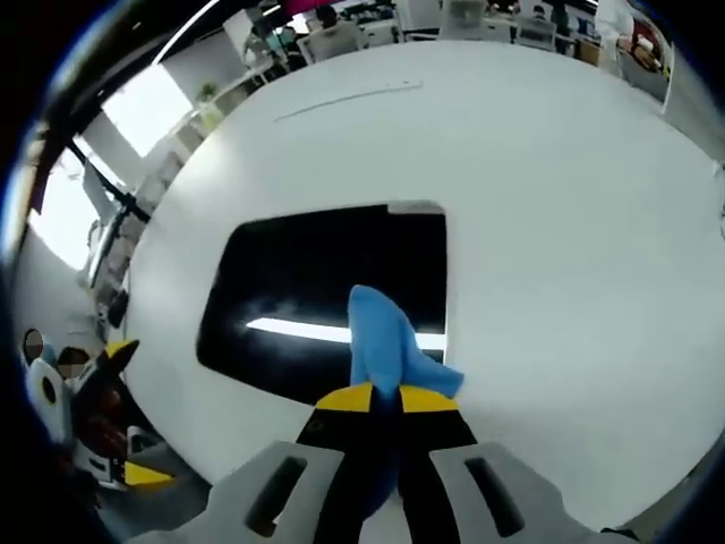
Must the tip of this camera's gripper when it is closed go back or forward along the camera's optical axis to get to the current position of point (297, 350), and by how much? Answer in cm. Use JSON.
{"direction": "forward", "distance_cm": 3.0}

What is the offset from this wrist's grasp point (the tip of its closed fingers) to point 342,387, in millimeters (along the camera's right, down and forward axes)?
(-32, 14, 11)

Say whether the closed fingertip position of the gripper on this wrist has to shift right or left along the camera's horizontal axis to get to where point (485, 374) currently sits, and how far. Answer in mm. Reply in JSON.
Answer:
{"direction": "right", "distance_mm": 55}

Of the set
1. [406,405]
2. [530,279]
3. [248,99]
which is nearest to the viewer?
[406,405]

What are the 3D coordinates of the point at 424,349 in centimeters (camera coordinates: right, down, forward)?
(2.9, 4.3, 13.5)

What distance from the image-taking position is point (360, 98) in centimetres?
32.9

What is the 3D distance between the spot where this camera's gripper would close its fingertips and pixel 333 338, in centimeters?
5.0

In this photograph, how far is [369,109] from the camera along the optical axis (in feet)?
0.974

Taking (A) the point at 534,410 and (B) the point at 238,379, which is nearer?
(A) the point at 534,410

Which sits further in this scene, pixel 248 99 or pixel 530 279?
pixel 248 99

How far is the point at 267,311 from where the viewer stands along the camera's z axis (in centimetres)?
17.9

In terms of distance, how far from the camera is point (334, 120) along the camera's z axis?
30.6 cm

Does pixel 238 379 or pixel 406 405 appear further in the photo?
pixel 238 379

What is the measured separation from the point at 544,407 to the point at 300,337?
0.565 ft

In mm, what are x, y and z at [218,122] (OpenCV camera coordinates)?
(-2398, -2363, 2480)

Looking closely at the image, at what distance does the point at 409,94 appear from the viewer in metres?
0.296

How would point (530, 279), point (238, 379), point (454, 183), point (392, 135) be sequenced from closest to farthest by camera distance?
point (530, 279)
point (238, 379)
point (454, 183)
point (392, 135)

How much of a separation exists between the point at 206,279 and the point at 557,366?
0.340 meters

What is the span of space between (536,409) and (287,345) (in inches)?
6.92

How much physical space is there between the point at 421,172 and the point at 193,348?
298mm

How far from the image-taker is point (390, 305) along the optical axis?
0.129m

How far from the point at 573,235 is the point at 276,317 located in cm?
24.8

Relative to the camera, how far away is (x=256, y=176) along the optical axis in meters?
0.294

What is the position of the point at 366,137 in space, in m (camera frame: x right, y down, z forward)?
(-0.011, -0.172, 0.258)

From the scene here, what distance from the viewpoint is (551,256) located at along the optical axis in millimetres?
142

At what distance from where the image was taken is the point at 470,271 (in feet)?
0.509

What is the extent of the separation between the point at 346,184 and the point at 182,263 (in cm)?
26.5
